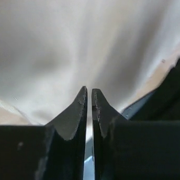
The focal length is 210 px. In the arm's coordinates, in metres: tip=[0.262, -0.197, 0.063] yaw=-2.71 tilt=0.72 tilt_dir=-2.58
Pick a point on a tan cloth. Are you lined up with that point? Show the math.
Tan cloth: pixel (58, 18)
Spot straight below the gripper: (48, 52)
Error right in the picture ~ 0.015 m
Error up in the picture ~ 0.027 m
Picture right, in the arm's axes = (cos(yaw), sin(yaw)) = (cos(-2.71), sin(-2.71)) = (-0.908, -0.418)
Picture up, in the arm's axes = (-sin(yaw), cos(yaw)) = (0.418, -0.908)
Move = error right * picture right + error up * picture up = 0.015 * (-0.908, -0.418) + 0.027 * (0.418, -0.908) = (-0.002, -0.031) m
Goal = tip + move = (0.262, -0.197) + (-0.002, -0.031) = (0.260, -0.228) m
Distance to move = sqrt((-0.002)**2 + (-0.031)**2) = 0.031 m
Lined up (within 0.02 m)? 0.031 >= 0.02, so no
